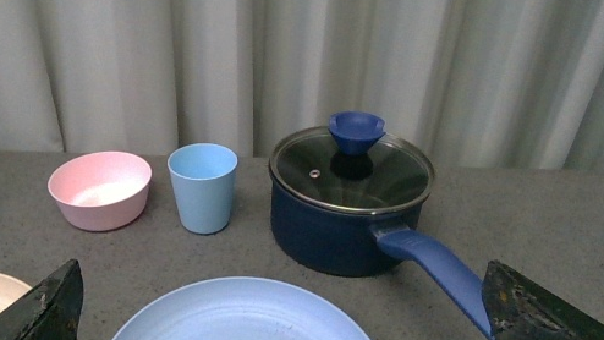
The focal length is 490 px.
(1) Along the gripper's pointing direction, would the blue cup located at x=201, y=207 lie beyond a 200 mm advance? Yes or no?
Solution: yes
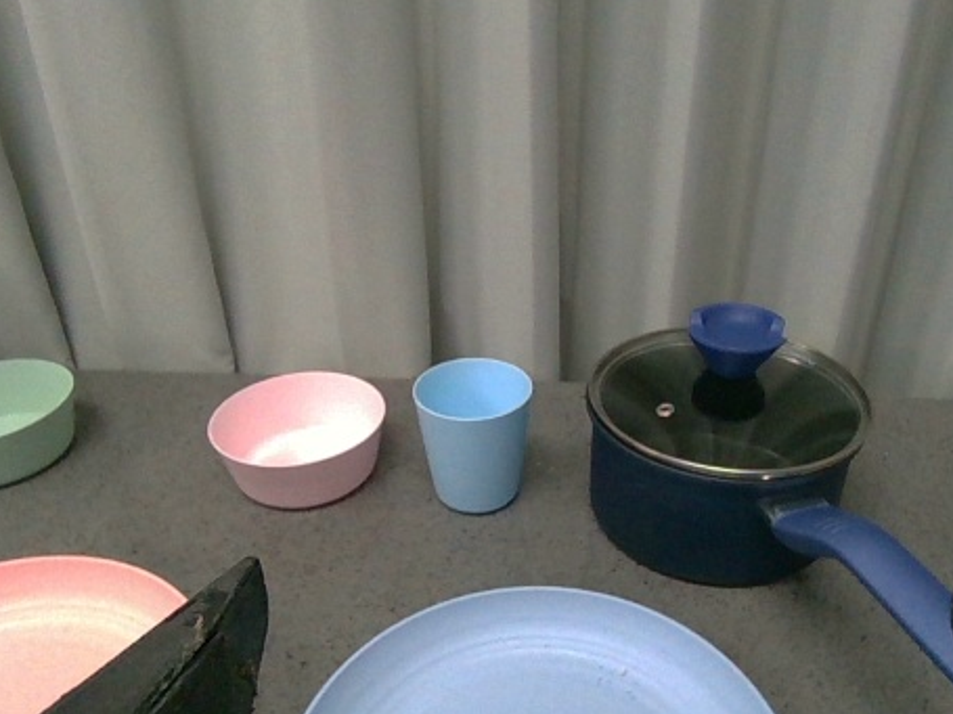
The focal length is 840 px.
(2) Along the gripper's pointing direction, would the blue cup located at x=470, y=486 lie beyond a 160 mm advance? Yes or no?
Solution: yes
